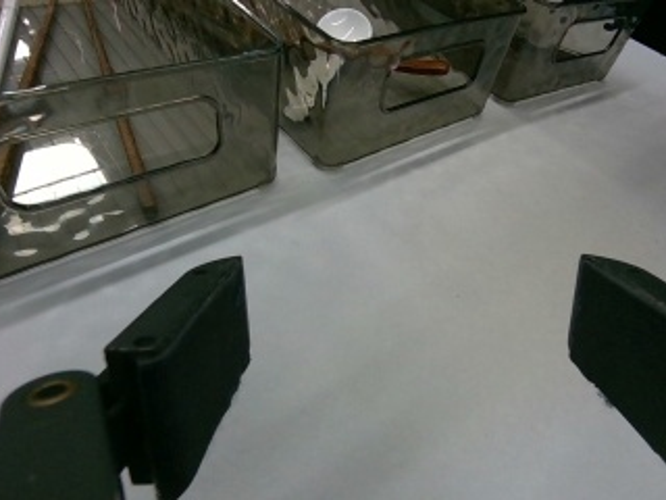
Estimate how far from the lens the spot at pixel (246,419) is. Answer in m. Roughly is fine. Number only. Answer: 0.17
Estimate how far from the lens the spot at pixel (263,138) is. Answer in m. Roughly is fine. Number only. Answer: 0.22
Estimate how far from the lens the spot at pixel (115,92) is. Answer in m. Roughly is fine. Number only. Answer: 0.17
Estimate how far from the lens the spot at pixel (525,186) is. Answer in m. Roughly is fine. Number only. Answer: 0.28
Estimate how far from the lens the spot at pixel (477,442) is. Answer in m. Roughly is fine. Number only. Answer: 0.17
